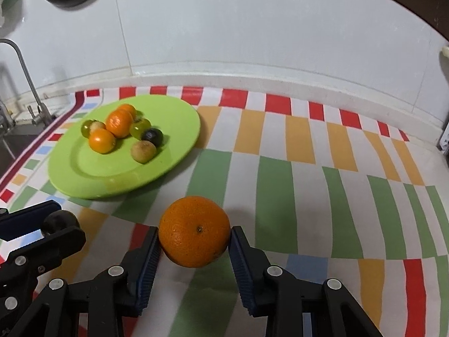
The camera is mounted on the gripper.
if the fingers only open to 2 cm, is the large orange located at <194, 229> too wide for them? Answer yes or no.
Answer:
yes
Tell me whether the dark fruit located at <153, 135> is left or right of the green plate located at <82, 173> in the image.
Answer:
right
Imagine sliding the green plate located at <82, 173> to where the large orange located at <194, 229> is: how far left/right, up/down and forward/back does it go, by the camera's axes? (in centimeters)
Answer:
13.9 cm to the right, then 3.0 cm down, then 13.1 cm back
With the faucet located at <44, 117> as the fixed target, is the large orange located at <194, 229> moved down or up in the image?
Answer:
up
Which horizontal direction does the faucet take toward the large orange located at <194, 229> in this image, right or left?
Answer:
right
With the green plate located at <82, 173> as the destination, does the faucet travel closer to the camera or farther from the camera?
Answer:
closer
